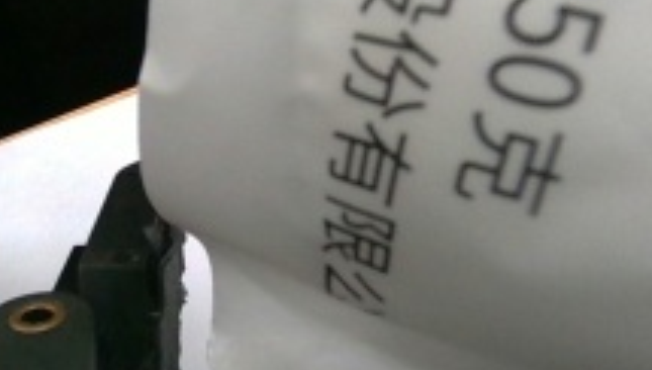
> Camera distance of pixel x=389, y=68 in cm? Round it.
approx. 6 cm
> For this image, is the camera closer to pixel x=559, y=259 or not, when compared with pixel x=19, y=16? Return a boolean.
true
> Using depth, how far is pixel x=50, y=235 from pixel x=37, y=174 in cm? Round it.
approx. 6 cm
